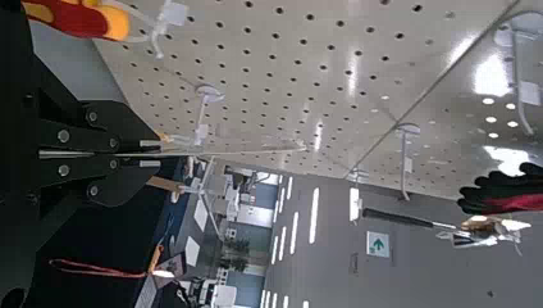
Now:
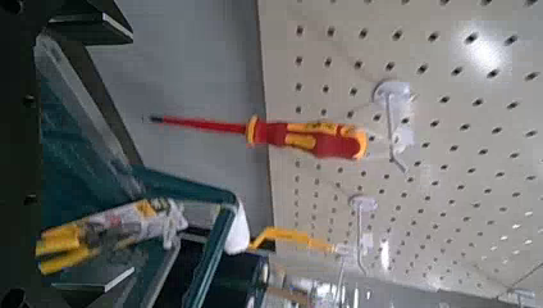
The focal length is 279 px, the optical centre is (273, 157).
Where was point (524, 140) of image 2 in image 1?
[336, 30]
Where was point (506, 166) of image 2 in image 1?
[326, 58]
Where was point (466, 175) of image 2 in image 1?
[295, 67]
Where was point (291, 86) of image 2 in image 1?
out of view
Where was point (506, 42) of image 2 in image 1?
out of view
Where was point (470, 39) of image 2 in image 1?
out of view
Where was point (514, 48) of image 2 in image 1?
out of view
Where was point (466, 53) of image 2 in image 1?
out of view
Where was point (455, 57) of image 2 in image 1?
out of view
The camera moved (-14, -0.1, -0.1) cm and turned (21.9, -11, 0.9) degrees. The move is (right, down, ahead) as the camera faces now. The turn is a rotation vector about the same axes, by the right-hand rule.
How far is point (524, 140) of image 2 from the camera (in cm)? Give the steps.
Same point in image 1: (336, 30)
Lens distortion: small
With the camera's turn undone = (336, 30) rotated by (-21.9, 11, -0.9) degrees = (386, 140)
Shift in x = 386 - 524 = -138 px
Pixels from centre = 386 - 273 = 113 px
Depth = (focal length · move right - pixels from centre · move ahead) / shift = (279 · (-14) - 113 · (-0.1)) / (-138) = (-3906 - (-11.3)) / (-138) = -3894.7 / (-138) = 28.2 cm
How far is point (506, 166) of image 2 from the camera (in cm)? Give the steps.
Same point in image 1: (326, 58)
Lens distortion: small
With the camera's turn undone = (326, 58) rotated by (-21.9, 11, -0.9) degrees = (379, 165)
Shift in x = 379 - 506 = -127 px
Pixels from centre = 379 - 273 = 106 px
Depth = (focal length · move right - pixels from centre · move ahead) / shift = (279 · (-14) - 106 · (-0.1)) / (-127) = (-3906 - (-10.6)) / (-127) = -3895.4 / (-127) = 30.7 cm
